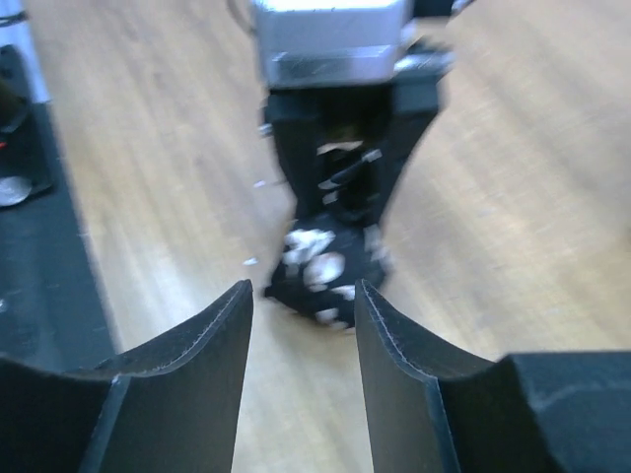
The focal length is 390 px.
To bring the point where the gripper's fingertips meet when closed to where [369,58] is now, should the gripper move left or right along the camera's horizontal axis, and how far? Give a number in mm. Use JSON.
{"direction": "right", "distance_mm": 21}

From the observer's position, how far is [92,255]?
0.308 m

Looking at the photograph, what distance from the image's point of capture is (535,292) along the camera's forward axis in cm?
29.0

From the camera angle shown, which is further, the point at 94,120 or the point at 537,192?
the point at 94,120

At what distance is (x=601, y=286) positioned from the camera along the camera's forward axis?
0.954 feet

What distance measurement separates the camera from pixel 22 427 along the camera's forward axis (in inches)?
1.55

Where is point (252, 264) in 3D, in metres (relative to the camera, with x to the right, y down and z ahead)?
(-0.051, 0.020, 0.303)

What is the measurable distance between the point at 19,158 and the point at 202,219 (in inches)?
7.20

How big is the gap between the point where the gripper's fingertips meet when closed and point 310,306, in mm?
71

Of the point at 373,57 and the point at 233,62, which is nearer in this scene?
the point at 373,57

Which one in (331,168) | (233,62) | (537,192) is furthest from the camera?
(233,62)

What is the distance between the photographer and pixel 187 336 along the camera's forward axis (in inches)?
3.62

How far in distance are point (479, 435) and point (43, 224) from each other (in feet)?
1.226

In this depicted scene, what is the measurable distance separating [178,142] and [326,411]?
26.1 centimetres

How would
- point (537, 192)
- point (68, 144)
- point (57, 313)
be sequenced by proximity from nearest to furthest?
point (57, 313), point (537, 192), point (68, 144)

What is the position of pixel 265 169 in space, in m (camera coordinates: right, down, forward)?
(-0.046, -0.060, 0.339)

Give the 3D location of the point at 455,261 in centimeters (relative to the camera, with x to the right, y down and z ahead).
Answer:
(10.7, 1.8, 30.1)

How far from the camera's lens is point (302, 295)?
0.215 m

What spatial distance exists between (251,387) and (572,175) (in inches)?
12.42

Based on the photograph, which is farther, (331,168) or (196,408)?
(331,168)

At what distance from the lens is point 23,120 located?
0.360 meters

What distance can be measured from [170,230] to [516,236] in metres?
0.280

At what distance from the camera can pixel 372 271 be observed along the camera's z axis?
200 mm

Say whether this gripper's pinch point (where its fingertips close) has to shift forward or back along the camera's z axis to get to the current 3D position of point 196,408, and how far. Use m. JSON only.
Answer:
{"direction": "back", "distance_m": 0.067}

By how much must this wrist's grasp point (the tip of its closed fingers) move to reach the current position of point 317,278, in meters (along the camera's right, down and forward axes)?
(0.006, 0.001, 0.053)

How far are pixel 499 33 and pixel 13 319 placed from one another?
518 mm

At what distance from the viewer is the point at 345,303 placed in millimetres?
205
